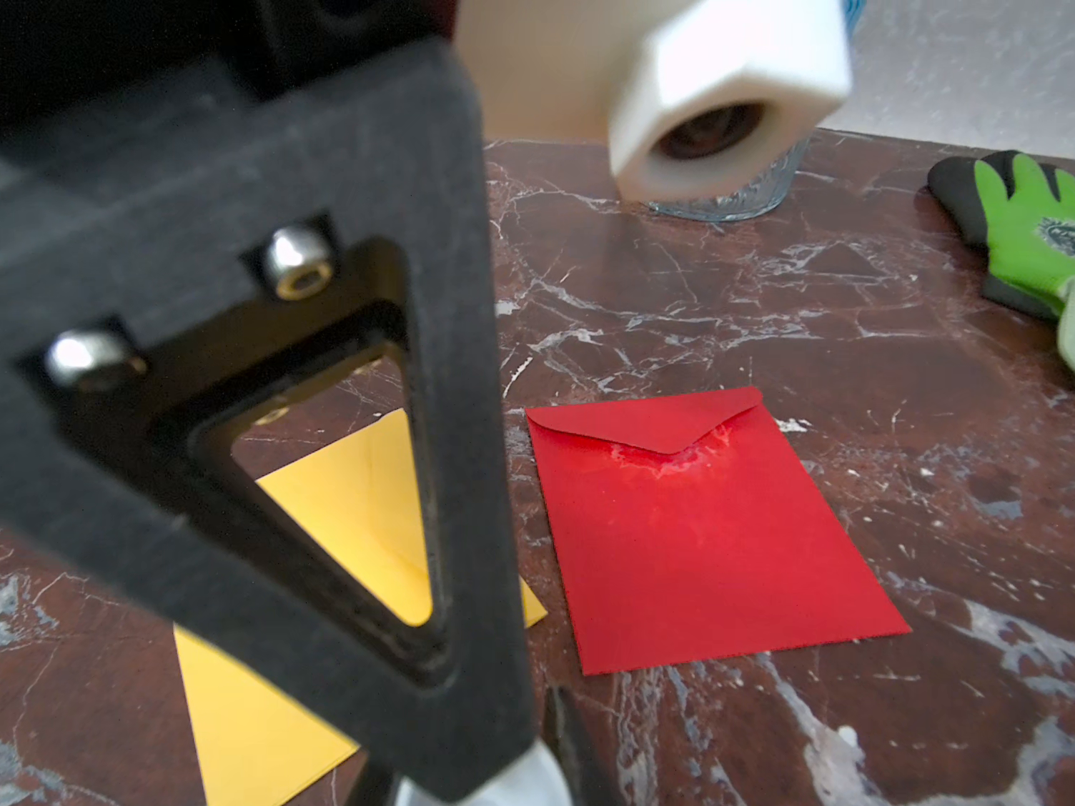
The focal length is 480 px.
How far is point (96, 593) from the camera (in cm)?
17.5
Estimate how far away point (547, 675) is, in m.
0.15
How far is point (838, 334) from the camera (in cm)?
26.0
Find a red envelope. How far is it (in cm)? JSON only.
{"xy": [707, 555], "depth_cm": 17.6}
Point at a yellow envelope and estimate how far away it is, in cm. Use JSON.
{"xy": [269, 748], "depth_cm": 14.2}
